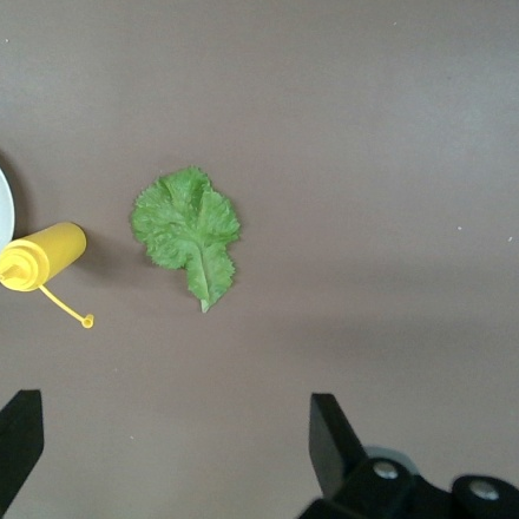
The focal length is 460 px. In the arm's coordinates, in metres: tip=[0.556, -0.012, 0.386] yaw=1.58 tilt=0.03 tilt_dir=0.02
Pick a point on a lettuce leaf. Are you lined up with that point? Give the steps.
Lettuce leaf: at (185, 223)
Where the gripper would land: (197, 243)
Offset right in the image ≈ -0.014 m
Offset up in the image ≈ 0.023 m
Image right, in the arm's axes = (cos(yaw), sin(yaw)) = (cos(1.58), sin(1.58)) = (-0.009, 1.000)
Image up, in the arm's axes = (-sin(yaw), cos(yaw)) = (-1.000, -0.009)
Move = offset right × image right + offset up × image up = -0.014 × (-0.009, 1.000) + 0.023 × (-1.000, -0.009) = (-0.023, -0.014) m
Target = tip + move = (0.556, -0.012) + (-0.023, -0.014) = (0.533, -0.026) m
Distance to move = √((-0.023)² + (-0.014)²) = 0.027 m
Lined up (within 0.02 m)? 0.027 ≥ 0.02, so no
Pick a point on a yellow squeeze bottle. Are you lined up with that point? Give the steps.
Yellow squeeze bottle: at (38, 256)
Where the gripper would land: (197, 243)
Offset right in the image ≈ -0.139 m
Offset up in the image ≈ 0.009 m, ignoring height (the point only appears below the landing spot because of the viewpoint)
Image right, in the arm's axes = (cos(yaw), sin(yaw)) = (cos(1.58), sin(1.58)) = (-0.009, 1.000)
Image up, in the arm's axes = (-sin(yaw), cos(yaw)) = (-1.000, -0.009)
Move = offset right × image right + offset up × image up = -0.139 × (-0.009, 1.000) + 0.009 × (-1.000, -0.009) = (-0.008, -0.139) m
Target = tip + move = (0.556, -0.012) + (-0.008, -0.139) = (0.548, -0.151) m
Distance to move = √((-0.008)² + (-0.139)²) = 0.139 m
Lined up (within 0.02 m)? 0.139 ≥ 0.02, so no
